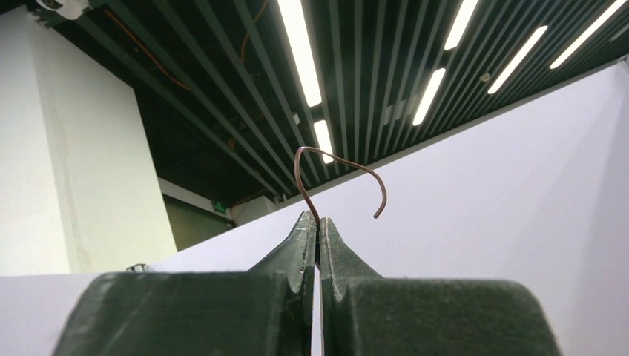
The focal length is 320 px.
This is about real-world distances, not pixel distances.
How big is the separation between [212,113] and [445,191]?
5.904 feet

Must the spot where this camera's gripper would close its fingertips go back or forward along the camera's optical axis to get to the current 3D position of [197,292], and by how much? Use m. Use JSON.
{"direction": "back", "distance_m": 0.116}

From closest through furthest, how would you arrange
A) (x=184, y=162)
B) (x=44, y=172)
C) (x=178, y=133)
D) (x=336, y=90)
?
(x=44, y=172) → (x=178, y=133) → (x=336, y=90) → (x=184, y=162)

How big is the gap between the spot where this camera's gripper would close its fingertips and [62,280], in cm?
49.0

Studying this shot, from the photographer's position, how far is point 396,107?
10.126 feet

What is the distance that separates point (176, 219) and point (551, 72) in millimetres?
4298

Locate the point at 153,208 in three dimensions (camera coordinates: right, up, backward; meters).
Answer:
(-0.705, -0.117, -1.350)

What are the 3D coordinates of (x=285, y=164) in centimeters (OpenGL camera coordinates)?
(-36.6, 17.8, -336.3)

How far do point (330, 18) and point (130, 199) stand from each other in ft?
4.50

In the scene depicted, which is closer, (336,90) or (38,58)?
(38,58)

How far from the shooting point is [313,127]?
2.80 metres

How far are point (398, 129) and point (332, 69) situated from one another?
1594mm

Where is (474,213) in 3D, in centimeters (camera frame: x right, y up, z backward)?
(32.7, -6.8, -67.7)

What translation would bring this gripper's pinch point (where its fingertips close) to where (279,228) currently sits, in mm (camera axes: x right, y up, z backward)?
(-91, -86, -566)

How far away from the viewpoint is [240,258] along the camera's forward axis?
2.315 feet

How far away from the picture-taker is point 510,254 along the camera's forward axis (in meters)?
0.65

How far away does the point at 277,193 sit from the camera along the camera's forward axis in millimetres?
4023

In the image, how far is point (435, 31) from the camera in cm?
221.0

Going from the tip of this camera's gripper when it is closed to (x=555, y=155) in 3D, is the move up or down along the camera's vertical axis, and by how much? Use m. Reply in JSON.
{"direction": "up", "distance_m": 0.074}

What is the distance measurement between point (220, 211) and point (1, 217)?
2784mm

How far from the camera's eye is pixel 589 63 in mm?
3716

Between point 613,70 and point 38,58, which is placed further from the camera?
point 38,58

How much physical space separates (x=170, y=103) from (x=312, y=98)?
0.97 m

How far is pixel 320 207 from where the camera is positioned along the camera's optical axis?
723 mm

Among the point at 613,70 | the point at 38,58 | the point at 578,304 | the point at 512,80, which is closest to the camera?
the point at 578,304

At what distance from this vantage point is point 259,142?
9.222 ft

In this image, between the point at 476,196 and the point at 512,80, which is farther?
the point at 512,80
